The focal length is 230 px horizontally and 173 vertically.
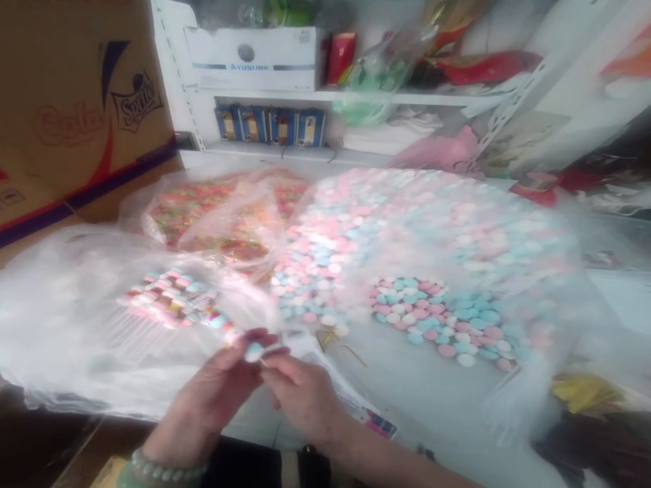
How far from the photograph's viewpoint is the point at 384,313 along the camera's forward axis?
0.471 metres

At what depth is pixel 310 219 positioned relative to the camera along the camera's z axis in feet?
1.786

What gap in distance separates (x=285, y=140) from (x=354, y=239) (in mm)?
1013

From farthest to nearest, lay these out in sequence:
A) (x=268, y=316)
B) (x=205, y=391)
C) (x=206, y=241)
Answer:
(x=206, y=241) → (x=268, y=316) → (x=205, y=391)

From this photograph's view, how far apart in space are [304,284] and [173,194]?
486 millimetres

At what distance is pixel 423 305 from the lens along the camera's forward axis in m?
0.491

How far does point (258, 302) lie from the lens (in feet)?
1.451

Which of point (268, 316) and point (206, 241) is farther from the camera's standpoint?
point (206, 241)

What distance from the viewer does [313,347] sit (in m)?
0.406

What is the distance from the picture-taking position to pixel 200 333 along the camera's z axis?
39.4 cm

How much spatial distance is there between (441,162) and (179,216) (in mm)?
844

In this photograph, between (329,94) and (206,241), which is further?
(329,94)

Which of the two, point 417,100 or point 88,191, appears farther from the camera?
point 417,100

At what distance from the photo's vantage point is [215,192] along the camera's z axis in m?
0.597

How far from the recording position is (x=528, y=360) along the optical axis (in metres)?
0.452

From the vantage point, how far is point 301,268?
0.488 m

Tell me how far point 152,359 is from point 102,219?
0.474m

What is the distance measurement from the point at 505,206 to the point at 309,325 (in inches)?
19.62

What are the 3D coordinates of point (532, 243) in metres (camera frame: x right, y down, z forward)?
(0.379, 0.001, 0.503)

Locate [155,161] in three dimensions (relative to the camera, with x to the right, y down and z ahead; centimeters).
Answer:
(-50.8, -32.8, 62.6)

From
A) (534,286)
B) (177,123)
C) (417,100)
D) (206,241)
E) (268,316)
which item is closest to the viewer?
(268,316)

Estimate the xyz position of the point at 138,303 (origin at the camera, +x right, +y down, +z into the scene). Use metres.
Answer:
(-0.341, 0.145, 0.364)

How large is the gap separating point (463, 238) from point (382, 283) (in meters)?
0.194
